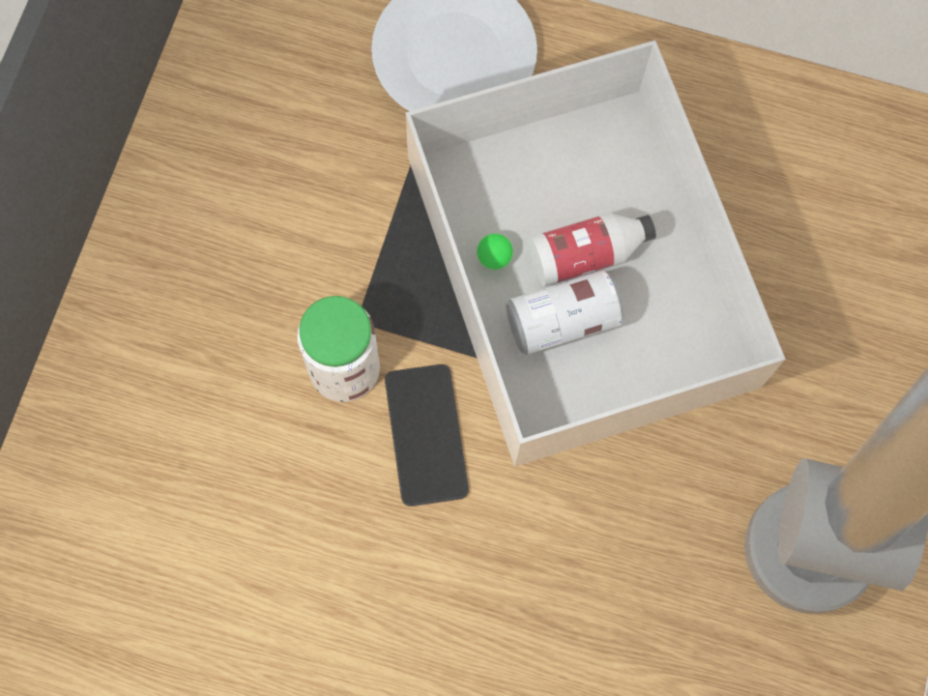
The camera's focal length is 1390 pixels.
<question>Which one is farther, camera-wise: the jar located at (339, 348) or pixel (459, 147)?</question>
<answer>pixel (459, 147)</answer>
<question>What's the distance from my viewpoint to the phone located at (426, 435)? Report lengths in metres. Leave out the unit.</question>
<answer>1.58</answer>
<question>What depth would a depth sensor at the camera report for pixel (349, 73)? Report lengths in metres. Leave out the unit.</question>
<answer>1.71</answer>
